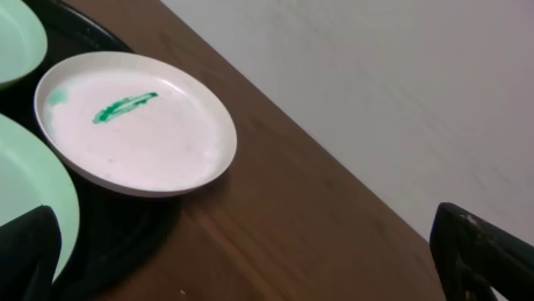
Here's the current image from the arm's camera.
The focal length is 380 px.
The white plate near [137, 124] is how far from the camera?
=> ~14.4 in
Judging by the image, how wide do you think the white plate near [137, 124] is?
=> ~7.4 in
